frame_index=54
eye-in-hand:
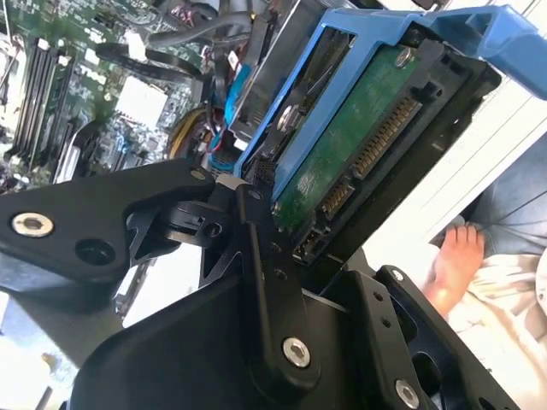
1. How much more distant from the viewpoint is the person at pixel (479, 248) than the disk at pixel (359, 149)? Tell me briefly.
The person at pixel (479, 248) is farther by 0.582 m.
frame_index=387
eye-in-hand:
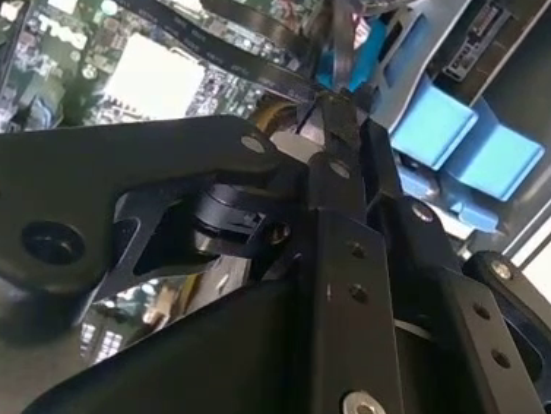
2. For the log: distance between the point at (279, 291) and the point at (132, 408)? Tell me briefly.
It comes to 0.031 m.
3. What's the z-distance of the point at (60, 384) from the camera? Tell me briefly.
Somewhere near 0.065 m.
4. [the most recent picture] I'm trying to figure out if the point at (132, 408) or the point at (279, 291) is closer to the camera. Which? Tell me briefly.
The closer one is the point at (132, 408).
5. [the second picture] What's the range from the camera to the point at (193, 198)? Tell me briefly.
Looks like 0.105 m.
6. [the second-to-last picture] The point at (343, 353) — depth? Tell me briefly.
That's 0.080 m.
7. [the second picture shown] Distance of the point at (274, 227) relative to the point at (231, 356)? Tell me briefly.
roughly 0.040 m
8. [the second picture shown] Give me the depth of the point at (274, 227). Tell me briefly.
Somewhere near 0.112 m.
